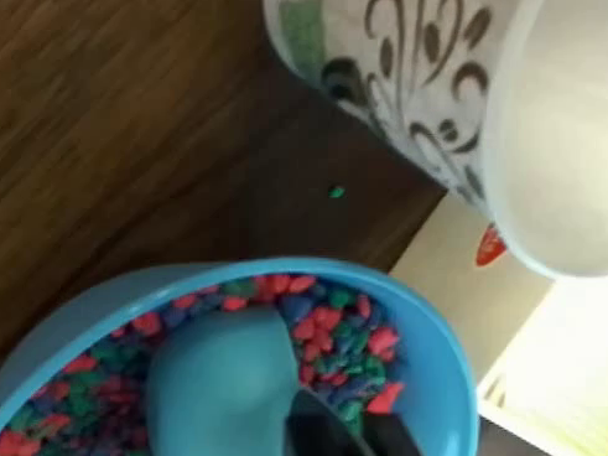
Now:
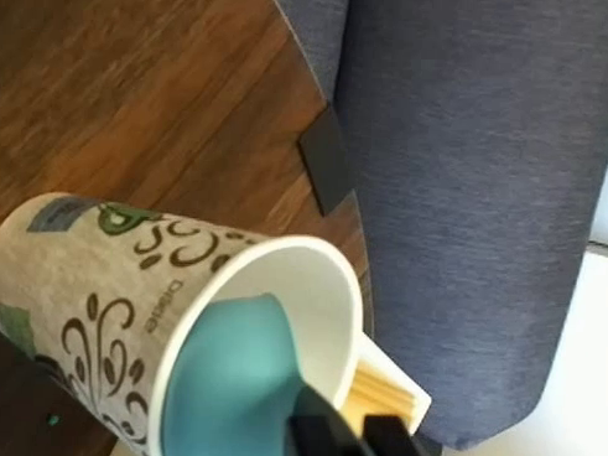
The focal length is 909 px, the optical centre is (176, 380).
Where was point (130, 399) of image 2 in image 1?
[460, 77]
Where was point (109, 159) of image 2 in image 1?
out of view
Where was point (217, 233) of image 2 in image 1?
out of view
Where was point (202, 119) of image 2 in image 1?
out of view
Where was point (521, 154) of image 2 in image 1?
out of view
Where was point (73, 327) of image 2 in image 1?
out of view
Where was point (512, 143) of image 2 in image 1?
out of view
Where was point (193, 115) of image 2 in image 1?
out of view
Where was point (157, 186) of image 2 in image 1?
out of view
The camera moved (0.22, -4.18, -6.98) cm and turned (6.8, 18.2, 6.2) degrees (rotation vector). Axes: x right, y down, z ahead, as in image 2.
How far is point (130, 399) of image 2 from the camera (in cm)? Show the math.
Same point in image 1: (460, 77)
Lens distortion: small
With the camera's turn undone = (460, 77) rotated by (-6.8, -18.2, -6.2) degrees = (133, 191)
Shift in y = 191 - 399 = -208 px
Pixels from centre = 191 - 380 = -189 px
Depth = (focal length * move down - pixels from centre * move ahead) / shift = (909 * (-4.18) - (-189) * (-6.98)) / (-208) = (-3799.62 - 1319.22) / (-208) = -5118.84 / (-208) = 24.6 cm
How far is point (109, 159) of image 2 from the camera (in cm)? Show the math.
Same point in image 1: out of view, so can't triangulate
Depth ≈ 34.5 cm
